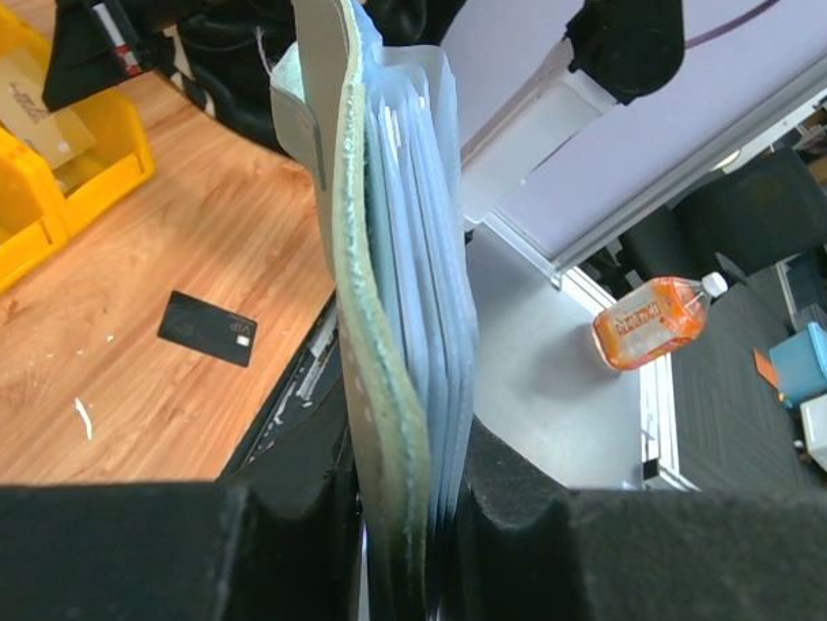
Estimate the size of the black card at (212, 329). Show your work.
Physical size ≈ 8.3 cm
Edges: (165, 313), (252, 344)
Size in pixels = sqrt((252 - 165)^2 + (344 - 313)^2) = 92 px
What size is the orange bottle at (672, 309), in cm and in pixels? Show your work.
Physical size ≈ 20.2 cm
Edges: (597, 345), (726, 284)
Size in pixels = sqrt((726 - 597)^2 + (345 - 284)^2) = 143 px
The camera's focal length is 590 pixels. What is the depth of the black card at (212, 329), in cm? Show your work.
Depth = focal length * physical size / size in pixels = 590 * 8.3 / 92 = 53.2 cm
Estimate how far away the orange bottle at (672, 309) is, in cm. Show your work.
Depth = focal length * physical size / size in pixels = 590 * 20.2 / 143 = 83.3 cm
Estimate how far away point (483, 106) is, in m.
0.872
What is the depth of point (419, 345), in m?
0.079
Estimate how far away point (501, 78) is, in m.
0.838
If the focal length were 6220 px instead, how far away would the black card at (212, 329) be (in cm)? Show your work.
Depth = focal length * physical size / size in pixels = 6220 * 8.3 / 92 = 561.2 cm
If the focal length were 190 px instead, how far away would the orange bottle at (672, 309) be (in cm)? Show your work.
Depth = focal length * physical size / size in pixels = 190 * 20.2 / 143 = 26.8 cm
